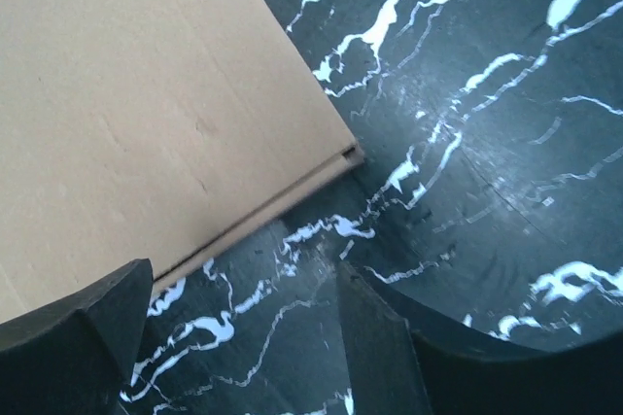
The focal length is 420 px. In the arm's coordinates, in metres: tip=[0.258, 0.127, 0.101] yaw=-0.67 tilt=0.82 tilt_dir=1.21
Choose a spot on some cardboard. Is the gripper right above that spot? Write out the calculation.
Cardboard: at (97, 122)
Where the gripper would land: (296, 234)
Error right in the picture ≈ -0.078 m
Error up in the picture ≈ 0.057 m
Picture right, in the arm's axes = (cos(yaw), sin(yaw)) = (cos(-0.67), sin(-0.67)) = (0.784, -0.621)
Picture up, in the arm's axes = (-sin(yaw), cos(yaw)) = (0.621, 0.784)
Move = error right × picture right + error up × picture up = -0.078 × (0.784, -0.621) + 0.057 × (0.621, 0.784) = (-0.026, 0.093) m
Target = tip + move = (0.258, 0.127) + (-0.026, 0.093) = (0.232, 0.220) m
Length of the move = √((-0.026)² + 0.093²) = 0.097 m
Lined up (within 0.02 m)? 0.097 ≥ 0.02, so no
